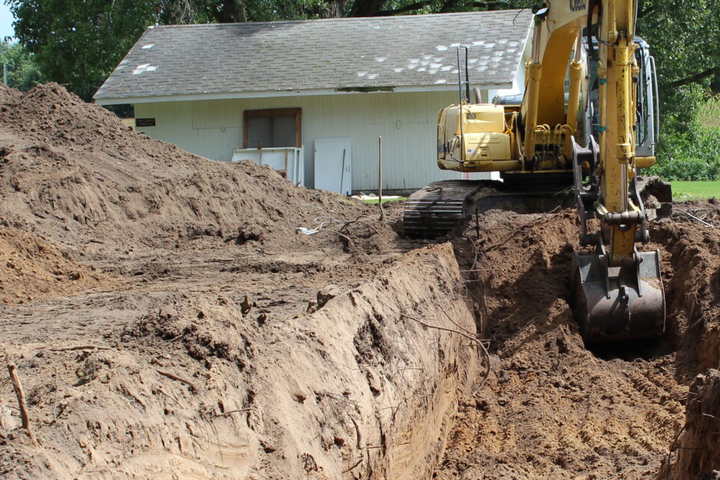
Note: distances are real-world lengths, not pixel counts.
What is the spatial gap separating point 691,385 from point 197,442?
214 inches

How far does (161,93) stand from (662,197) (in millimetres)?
17099

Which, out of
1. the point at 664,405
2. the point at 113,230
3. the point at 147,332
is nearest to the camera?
the point at 147,332

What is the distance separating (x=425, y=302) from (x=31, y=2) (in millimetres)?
25262

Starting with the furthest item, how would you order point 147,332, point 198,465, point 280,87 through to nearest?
point 280,87, point 147,332, point 198,465

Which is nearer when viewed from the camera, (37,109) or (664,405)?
(664,405)

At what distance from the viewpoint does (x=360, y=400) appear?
9.71 metres

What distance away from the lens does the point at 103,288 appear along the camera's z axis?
14283 mm

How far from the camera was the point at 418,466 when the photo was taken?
10486 millimetres

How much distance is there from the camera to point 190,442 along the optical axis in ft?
25.7

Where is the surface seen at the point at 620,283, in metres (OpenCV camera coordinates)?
(2.77, 0.46, 12.19)

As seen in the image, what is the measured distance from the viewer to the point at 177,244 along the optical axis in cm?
1881

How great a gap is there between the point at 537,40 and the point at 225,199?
308 inches

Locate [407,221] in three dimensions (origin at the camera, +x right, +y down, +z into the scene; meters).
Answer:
(0.70, -0.27, 17.18)

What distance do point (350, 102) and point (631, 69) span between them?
17309 millimetres

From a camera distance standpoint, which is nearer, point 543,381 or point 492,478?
point 492,478

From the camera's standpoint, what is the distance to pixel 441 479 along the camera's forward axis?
10538 mm

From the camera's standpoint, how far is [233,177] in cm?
2164

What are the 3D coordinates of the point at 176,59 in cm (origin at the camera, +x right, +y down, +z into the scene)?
(-452, -449, 3031)

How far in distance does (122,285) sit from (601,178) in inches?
239

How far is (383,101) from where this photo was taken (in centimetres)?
2834

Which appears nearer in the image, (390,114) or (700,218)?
(700,218)

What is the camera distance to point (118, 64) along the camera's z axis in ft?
107
